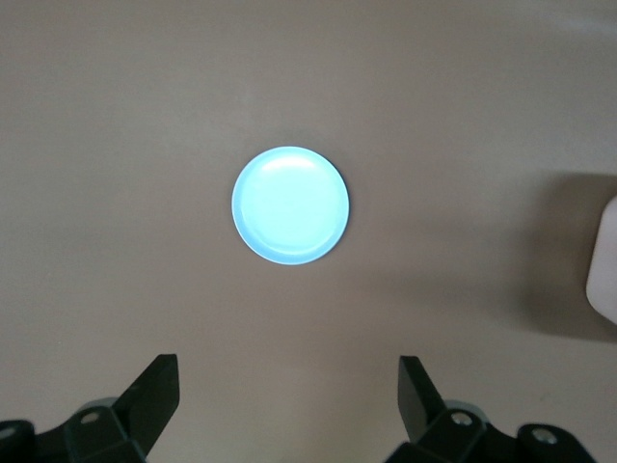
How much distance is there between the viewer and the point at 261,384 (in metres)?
0.66

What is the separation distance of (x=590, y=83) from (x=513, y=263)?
28.1cm

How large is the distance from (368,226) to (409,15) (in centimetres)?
31.7

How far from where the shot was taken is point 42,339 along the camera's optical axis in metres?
0.69

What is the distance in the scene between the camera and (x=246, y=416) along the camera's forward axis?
676 millimetres

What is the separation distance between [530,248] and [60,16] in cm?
83.4

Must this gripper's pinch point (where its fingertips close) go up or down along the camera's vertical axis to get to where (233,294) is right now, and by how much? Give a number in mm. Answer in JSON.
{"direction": "down", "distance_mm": 39}

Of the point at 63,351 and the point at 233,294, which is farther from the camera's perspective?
the point at 63,351

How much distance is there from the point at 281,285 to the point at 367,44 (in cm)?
39.9

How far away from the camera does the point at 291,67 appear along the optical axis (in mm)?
573

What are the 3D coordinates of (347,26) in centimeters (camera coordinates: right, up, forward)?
(5.4, 31.3, 55.6)

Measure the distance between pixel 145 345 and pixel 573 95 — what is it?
80.5cm

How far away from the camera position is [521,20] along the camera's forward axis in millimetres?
531

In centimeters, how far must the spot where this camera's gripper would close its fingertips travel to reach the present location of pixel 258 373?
53.5

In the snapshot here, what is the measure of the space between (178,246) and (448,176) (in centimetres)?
45.7

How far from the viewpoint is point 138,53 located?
59.4 centimetres

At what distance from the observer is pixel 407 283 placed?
607 mm

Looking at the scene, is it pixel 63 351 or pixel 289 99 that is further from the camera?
pixel 63 351

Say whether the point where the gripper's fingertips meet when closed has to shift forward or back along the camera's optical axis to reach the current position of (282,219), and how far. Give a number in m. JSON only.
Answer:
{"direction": "forward", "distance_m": 0.442}

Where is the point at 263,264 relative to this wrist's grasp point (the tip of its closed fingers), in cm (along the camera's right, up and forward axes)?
(-7.0, 1.3, 46.3)

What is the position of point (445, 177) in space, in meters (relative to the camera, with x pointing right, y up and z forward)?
(0.207, 0.090, 0.575)

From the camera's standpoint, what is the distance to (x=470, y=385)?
623 mm

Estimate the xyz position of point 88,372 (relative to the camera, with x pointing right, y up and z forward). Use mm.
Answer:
(-420, -258, 696)

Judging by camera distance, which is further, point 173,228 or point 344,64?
point 173,228

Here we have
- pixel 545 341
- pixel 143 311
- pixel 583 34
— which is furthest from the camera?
pixel 143 311

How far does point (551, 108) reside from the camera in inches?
21.43

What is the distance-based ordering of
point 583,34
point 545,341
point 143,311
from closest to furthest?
point 583,34 < point 545,341 < point 143,311
